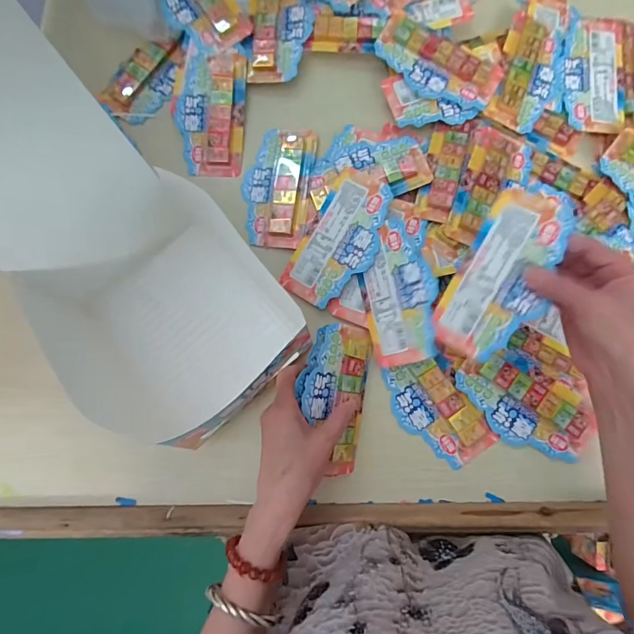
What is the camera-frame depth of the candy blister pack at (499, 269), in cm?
34.7
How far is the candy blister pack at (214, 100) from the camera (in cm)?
46.5
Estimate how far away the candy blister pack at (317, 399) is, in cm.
38.8
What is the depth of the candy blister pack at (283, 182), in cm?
45.0
